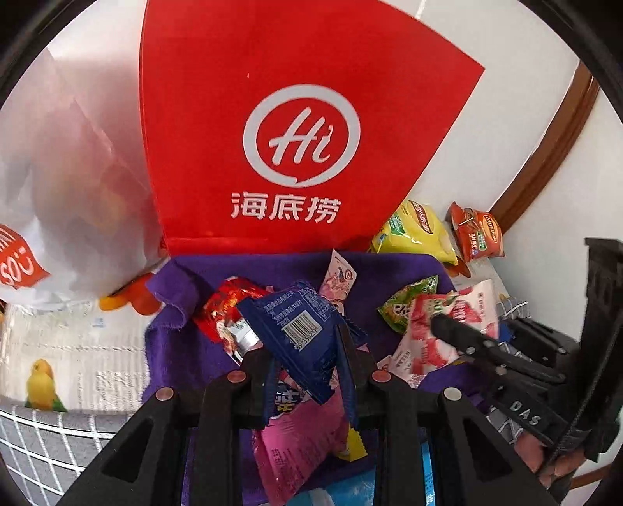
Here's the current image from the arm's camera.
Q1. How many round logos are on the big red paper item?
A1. Just one

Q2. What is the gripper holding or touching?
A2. A dark blue packet

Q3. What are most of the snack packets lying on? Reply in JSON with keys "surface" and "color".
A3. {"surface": "cloth", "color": "purple"}

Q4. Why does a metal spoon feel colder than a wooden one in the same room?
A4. Metal conducts heat away from your hand faster than wood does.

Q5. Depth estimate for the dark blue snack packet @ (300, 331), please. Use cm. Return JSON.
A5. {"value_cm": 10.1}

